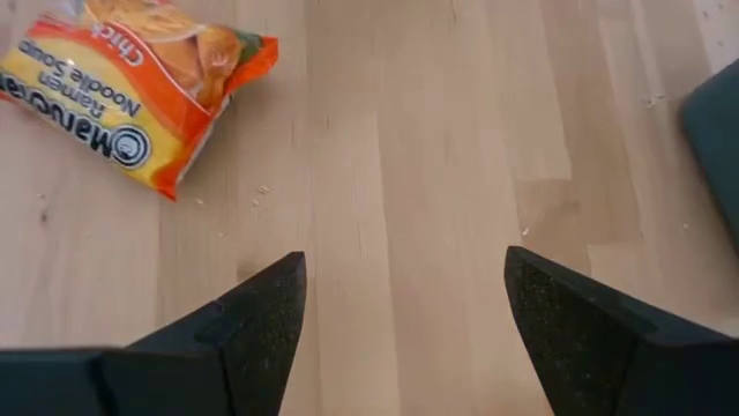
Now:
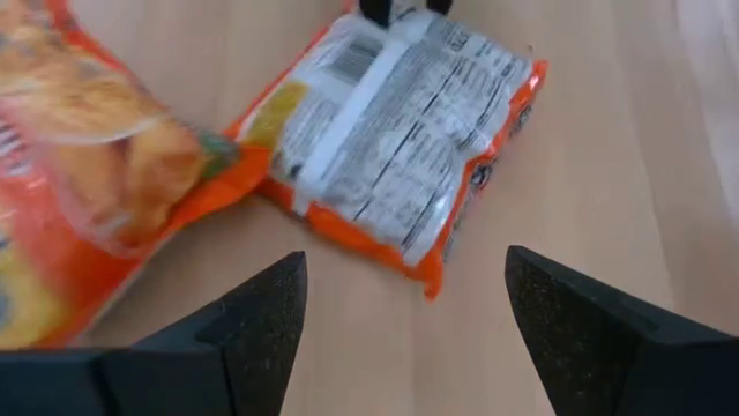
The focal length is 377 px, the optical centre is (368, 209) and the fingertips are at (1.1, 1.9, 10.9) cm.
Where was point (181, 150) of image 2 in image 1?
[226, 42]
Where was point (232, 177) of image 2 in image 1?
[259, 58]
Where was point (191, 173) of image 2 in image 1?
[234, 57]
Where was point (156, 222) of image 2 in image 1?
[219, 89]
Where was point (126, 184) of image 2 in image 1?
[200, 64]
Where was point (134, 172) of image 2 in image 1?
[202, 57]
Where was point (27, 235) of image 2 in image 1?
[151, 98]
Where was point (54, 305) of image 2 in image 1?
[174, 143]
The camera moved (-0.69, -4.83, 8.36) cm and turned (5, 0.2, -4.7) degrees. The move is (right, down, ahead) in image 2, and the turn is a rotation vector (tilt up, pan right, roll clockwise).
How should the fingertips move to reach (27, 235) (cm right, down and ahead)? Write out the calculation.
In image 1: (151, 98)
Lens distortion: small
Without the rotation = (151, 98) rotated by (-5, -0.2, 4.7) degrees = (163, 116)
Disparity in x = 163 − 27 = 136 px
Pixels from centre = 163 − 368 = -205 px
Depth = (focal length × move right − pixels from centre × move ahead) ÷ disparity = (377 × (-0.69) − (-205) × 8.36) ÷ 136 = (-260.13 − (-1713.8)) ÷ 136 = 1453.67 ÷ 136 = 10.7 cm
Right of the camera = (x − centre x) × depth ÷ focal length = (27 − 368) × 10.7 ÷ 377 = -9.7 cm
Down from the camera = (y − centre y) × depth ÷ focal length = (235 − 209) × 10.7 ÷ 377 = 0.7 cm
From the fingertips = (right, down, depth) − fingertips = (-9.7, 0.7, 10.7) − (1.1, 1.9, 10.9) = (-10.8, -1.2, -0.2) cm
Is that point where the fingertips would close? no
